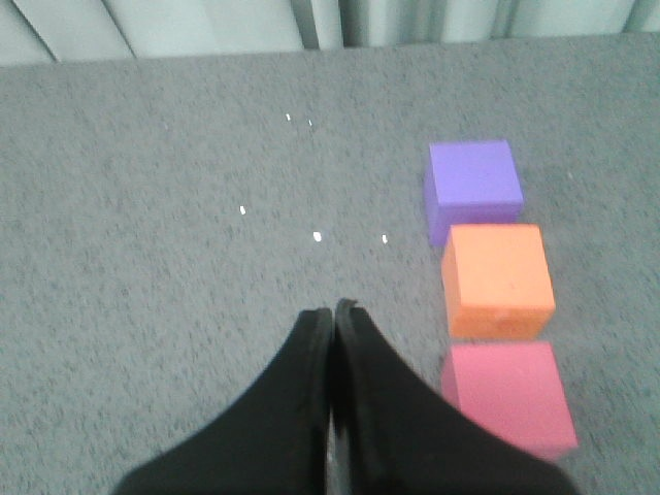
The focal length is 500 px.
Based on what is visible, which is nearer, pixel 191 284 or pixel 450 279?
pixel 450 279

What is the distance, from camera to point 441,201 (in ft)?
1.210

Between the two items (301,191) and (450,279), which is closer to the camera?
(450,279)

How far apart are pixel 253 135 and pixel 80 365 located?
254 millimetres

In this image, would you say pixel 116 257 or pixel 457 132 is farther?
pixel 457 132

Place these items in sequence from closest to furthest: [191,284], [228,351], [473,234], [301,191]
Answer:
1. [473,234]
2. [228,351]
3. [191,284]
4. [301,191]

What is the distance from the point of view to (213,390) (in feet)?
1.190

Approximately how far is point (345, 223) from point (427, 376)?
0.145 metres

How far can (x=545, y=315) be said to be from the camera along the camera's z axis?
0.323 m

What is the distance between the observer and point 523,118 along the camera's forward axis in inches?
19.29

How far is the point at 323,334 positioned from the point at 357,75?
476mm

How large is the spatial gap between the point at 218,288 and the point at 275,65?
0.907 ft

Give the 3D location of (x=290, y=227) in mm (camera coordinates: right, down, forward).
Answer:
(-35, 2, 438)

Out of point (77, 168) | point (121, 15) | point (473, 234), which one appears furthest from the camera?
point (121, 15)

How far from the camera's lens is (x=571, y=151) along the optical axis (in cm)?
46.3

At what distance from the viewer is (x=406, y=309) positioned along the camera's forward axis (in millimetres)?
387

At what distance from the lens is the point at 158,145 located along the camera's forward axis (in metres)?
0.503

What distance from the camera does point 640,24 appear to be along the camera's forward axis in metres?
0.552

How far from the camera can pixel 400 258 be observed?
413 millimetres

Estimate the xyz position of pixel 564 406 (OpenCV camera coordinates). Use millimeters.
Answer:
(130, 101, 283)

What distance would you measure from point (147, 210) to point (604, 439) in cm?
39.5

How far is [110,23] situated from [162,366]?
388 mm

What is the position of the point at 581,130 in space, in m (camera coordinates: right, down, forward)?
(0.234, -0.088, 0.476)
